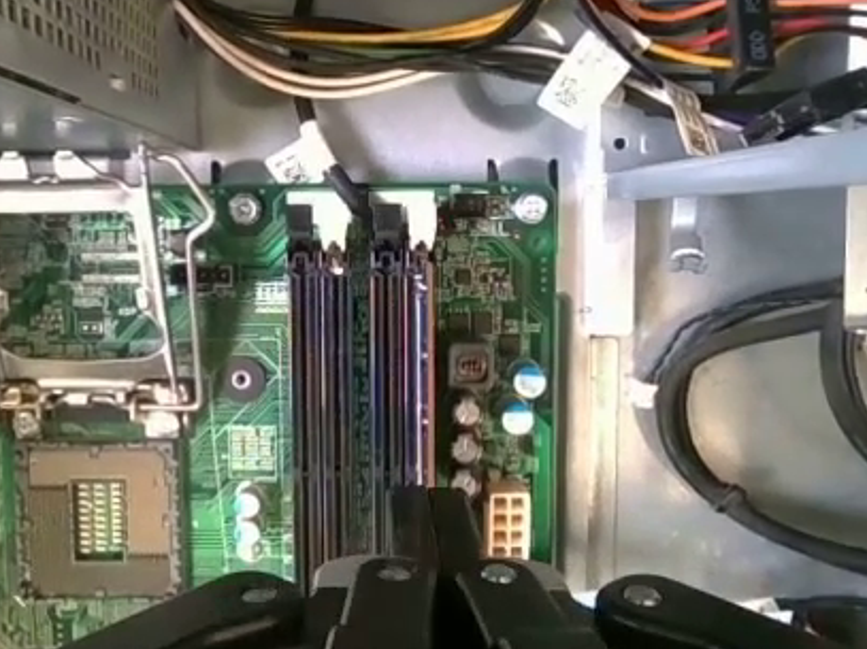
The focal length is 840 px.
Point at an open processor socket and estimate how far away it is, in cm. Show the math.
Position in the image: (101, 518)
Endpoints: (24, 520), (177, 520)
Span in pixels = 177 - 24 = 153 px
Real span ≈ 4.0 cm
Distance = focal length · real span / span in pixels = 840 · 4.0 / 153 = 22.0 cm
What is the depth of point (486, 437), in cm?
21.6
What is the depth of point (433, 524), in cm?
14.4
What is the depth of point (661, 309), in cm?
22.9
